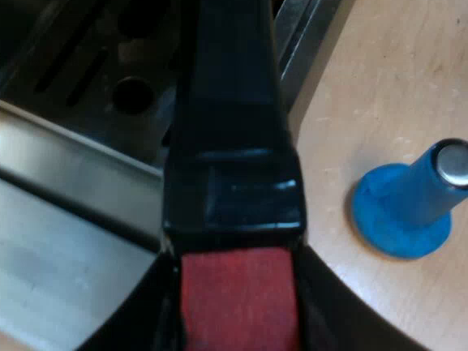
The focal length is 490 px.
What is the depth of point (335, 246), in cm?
25.9
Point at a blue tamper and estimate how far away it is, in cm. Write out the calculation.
Location: (411, 205)
Opposite edges: (402, 163), (437, 248)
Size in the image = √((437 - 402)² + (248 - 163)²) = 92 px
Actual size ≈ 4.6 cm
Depth = focal length · actual size / size in the image = 490 · 4.6 / 92 = 24.5 cm
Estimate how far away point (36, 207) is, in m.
0.208
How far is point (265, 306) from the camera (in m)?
0.086
